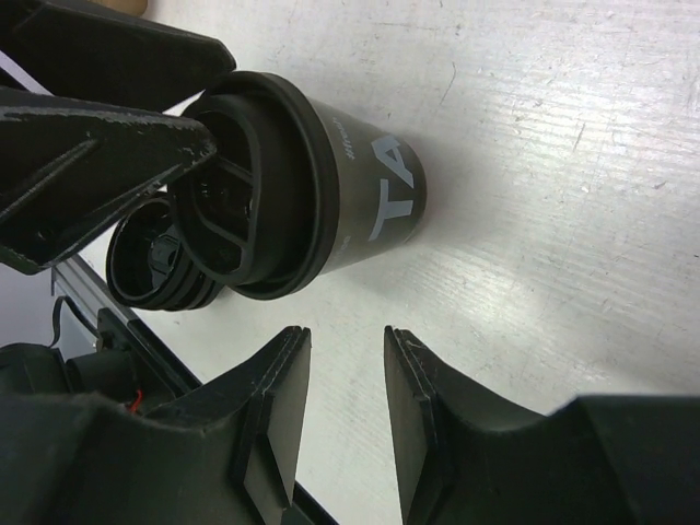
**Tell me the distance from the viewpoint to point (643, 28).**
About 15.9 cm

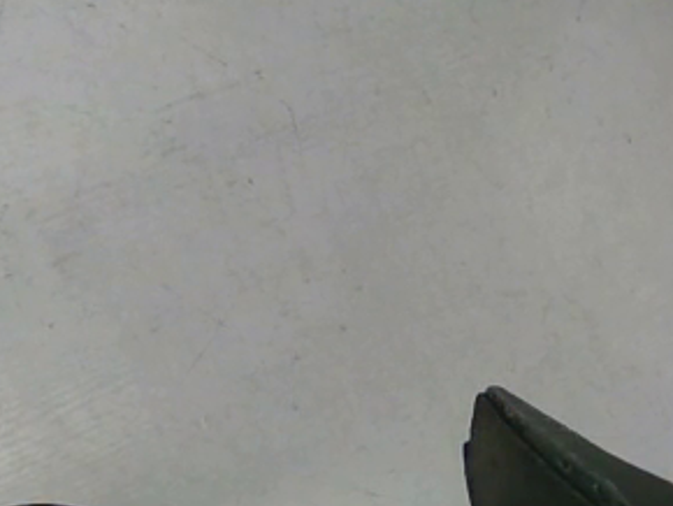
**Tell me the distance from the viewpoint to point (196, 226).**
About 38.1 cm

